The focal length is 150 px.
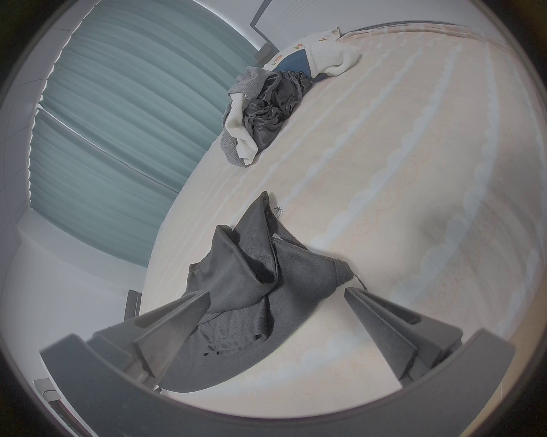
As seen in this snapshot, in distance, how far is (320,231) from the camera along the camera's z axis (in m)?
0.136

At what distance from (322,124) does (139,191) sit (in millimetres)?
1970

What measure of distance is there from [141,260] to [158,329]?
9.333ft

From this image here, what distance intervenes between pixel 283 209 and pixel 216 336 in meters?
0.184

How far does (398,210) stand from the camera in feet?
0.307

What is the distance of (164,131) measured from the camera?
3.642 ft

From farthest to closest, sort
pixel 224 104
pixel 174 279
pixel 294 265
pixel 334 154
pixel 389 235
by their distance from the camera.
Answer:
pixel 224 104 → pixel 174 279 → pixel 334 154 → pixel 294 265 → pixel 389 235

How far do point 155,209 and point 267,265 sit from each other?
6.607ft

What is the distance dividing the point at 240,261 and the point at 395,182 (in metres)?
0.166

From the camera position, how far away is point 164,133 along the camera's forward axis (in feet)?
3.665

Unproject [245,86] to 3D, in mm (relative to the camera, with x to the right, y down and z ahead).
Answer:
(-56, -263, 232)

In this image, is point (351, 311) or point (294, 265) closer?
point (351, 311)

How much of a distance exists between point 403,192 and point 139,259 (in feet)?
9.658

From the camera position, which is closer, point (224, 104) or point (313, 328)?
point (313, 328)

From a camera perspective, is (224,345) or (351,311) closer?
(351,311)

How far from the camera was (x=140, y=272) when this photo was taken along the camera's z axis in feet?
6.037

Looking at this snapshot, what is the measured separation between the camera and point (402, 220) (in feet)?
0.292

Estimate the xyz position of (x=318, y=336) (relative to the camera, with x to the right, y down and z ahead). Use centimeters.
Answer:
(3.6, 9.3, 9.5)

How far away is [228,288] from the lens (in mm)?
154

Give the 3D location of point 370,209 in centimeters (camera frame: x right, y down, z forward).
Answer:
(8.2, -0.8, 11.1)

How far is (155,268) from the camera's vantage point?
68.1 cm

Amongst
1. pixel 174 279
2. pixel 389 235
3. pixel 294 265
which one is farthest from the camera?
pixel 174 279

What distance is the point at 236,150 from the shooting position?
0.299 m
